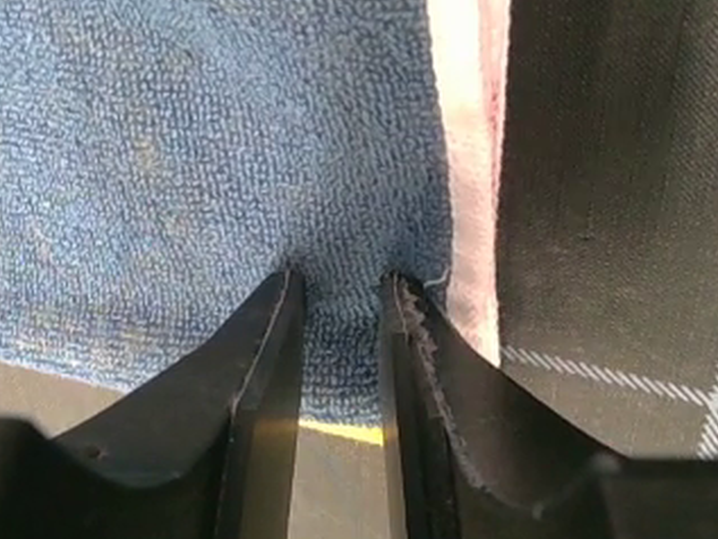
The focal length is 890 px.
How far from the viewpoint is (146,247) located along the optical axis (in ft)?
0.499

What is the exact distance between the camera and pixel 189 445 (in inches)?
3.10

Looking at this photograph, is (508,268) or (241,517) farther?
(508,268)

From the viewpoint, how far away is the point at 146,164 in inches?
5.57

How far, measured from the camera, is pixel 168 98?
0.132 meters

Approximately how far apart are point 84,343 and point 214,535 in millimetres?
108

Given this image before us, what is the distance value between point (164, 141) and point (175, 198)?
0.035 ft

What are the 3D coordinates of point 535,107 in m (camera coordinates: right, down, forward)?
(0.026, -0.024, 0.129)

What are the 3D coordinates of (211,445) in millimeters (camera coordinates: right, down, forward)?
(-13, 15, 79)

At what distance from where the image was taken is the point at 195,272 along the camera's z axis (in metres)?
0.151

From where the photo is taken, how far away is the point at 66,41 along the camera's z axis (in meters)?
0.131

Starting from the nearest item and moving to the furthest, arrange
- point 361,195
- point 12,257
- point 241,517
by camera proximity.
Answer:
point 241,517
point 361,195
point 12,257

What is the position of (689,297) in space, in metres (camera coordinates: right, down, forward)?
(0.050, 0.004, 0.136)

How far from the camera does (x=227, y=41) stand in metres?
0.122

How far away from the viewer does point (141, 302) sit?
0.159 m

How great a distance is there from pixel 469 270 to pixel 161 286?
0.055m

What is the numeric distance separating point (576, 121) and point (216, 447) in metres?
0.075

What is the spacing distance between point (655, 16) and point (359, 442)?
102mm

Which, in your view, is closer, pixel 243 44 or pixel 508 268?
pixel 243 44

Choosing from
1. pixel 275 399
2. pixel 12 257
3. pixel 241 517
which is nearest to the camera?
pixel 241 517

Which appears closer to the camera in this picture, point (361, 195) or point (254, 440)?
point (254, 440)

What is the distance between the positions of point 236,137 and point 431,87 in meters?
0.033

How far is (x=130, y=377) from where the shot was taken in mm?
168
